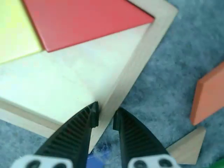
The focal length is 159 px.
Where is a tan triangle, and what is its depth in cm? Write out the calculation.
Position in the image: (189, 151)
Opposite edges: (184, 136), (197, 157)
Size in pixels = sqrt((197 - 184)**2 + (157 - 136)**2) = 25 px
Actual size ~ 2.1 cm
Depth = focal length * actual size / size in pixels = 159 * 2.1 / 25 = 13.4 cm
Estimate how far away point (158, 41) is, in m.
0.101
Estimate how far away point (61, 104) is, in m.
0.121
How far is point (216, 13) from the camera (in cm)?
10.1
